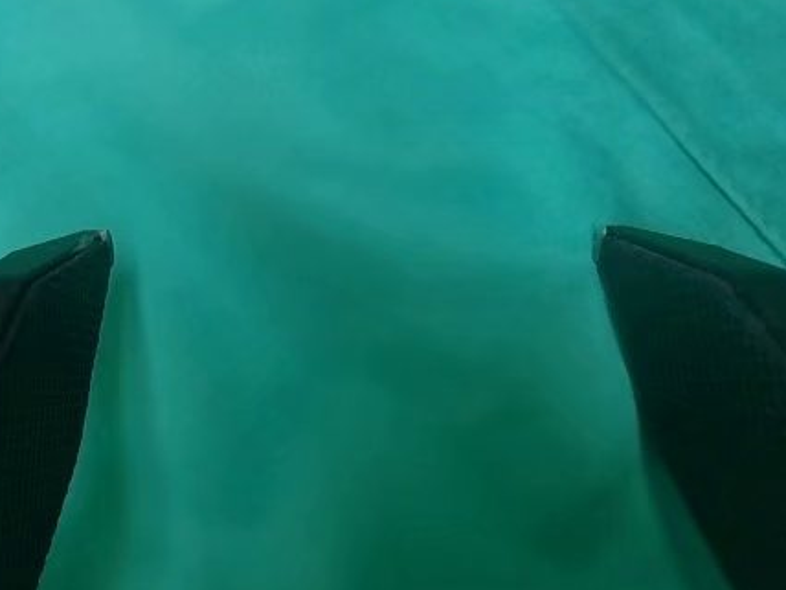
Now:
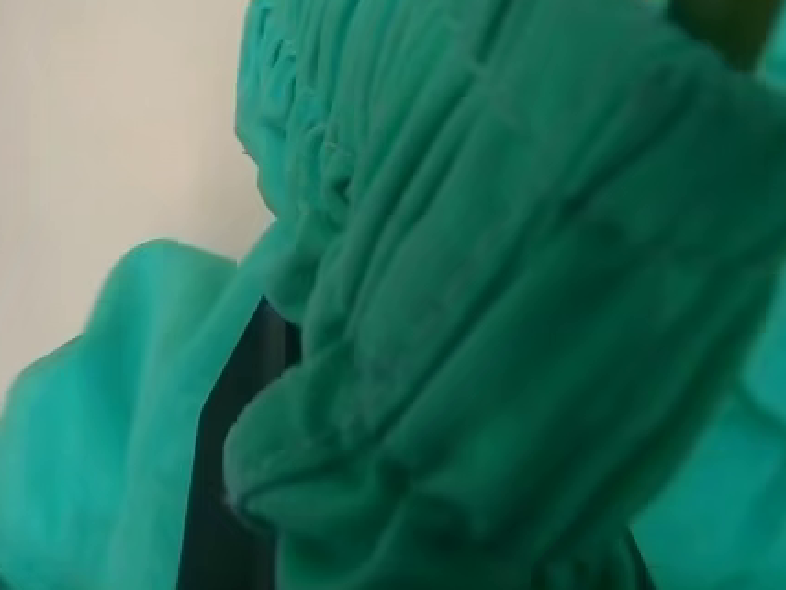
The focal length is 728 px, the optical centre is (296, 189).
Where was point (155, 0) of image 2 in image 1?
out of view
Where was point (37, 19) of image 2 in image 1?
out of view
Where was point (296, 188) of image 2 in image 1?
moved
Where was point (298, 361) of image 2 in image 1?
moved
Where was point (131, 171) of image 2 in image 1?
out of view
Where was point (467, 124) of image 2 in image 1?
out of view
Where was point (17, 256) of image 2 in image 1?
out of view
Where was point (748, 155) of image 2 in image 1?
moved
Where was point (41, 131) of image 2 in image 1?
out of view
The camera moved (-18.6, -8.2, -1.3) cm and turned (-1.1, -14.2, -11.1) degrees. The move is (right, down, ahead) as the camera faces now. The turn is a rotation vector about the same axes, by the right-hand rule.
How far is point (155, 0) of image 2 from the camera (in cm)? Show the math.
In image 1: out of view, so can't triangulate
Depth ≈ 37.1 cm
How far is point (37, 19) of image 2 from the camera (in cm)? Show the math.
In image 1: out of view, so can't triangulate
Depth ≈ 41.4 cm
